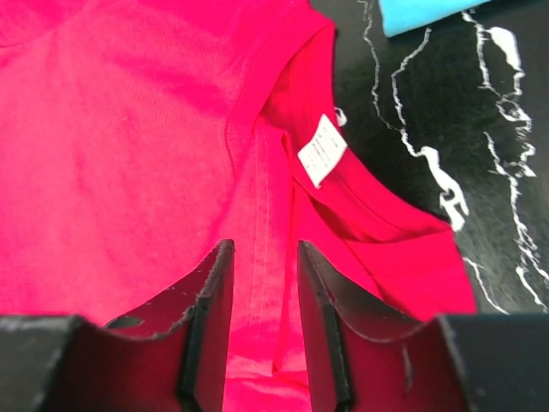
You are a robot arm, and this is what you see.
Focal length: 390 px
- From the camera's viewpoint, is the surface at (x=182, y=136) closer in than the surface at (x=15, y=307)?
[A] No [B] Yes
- [B]
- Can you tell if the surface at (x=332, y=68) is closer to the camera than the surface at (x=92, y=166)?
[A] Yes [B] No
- [A]
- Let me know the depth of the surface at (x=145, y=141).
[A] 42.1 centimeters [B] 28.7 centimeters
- [B]
